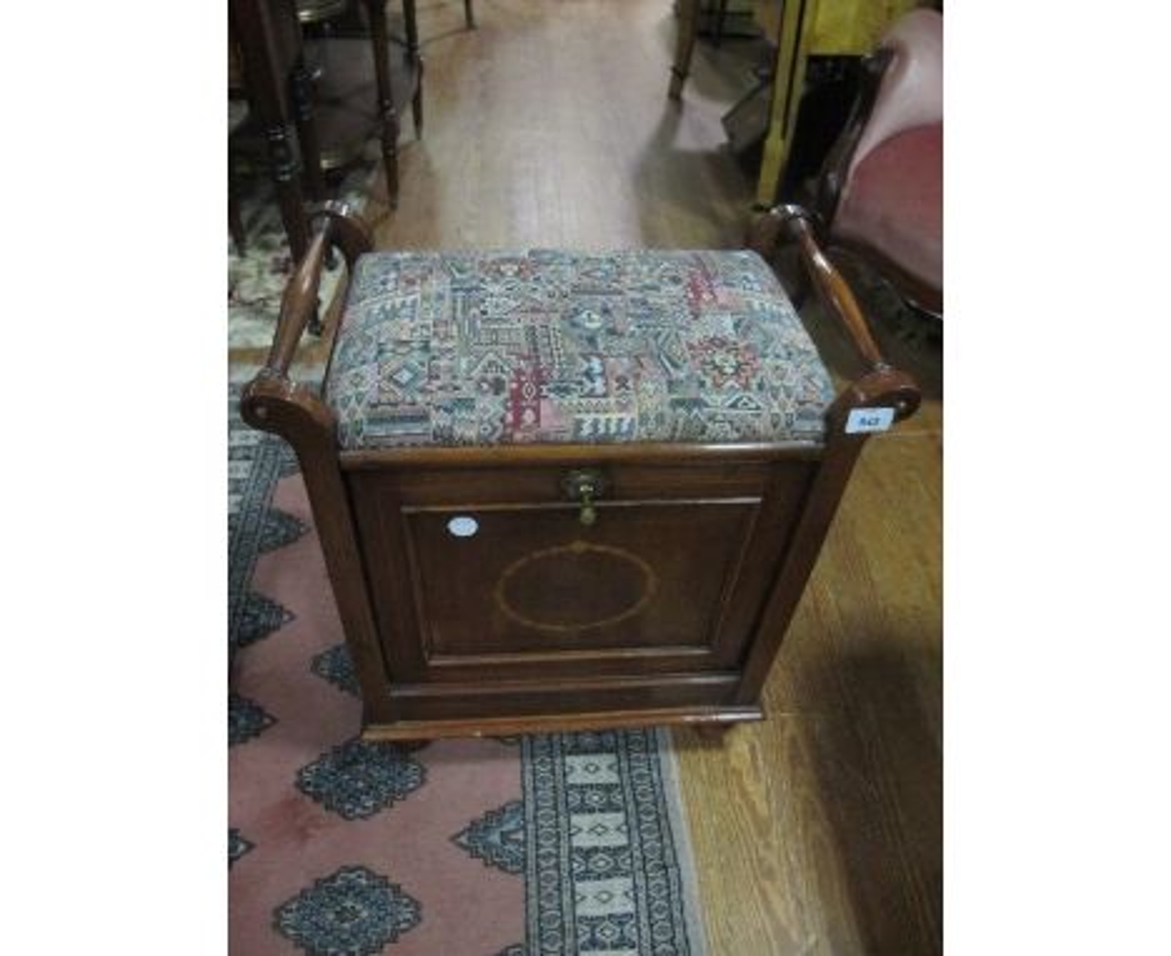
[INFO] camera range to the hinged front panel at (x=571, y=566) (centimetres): 112.0
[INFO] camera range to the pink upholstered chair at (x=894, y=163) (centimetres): 179.3
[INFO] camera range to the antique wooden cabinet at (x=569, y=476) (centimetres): 100.6
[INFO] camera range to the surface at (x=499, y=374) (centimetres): 99.2
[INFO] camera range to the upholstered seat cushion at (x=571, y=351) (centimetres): 101.7
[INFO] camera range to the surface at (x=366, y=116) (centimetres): 229.6
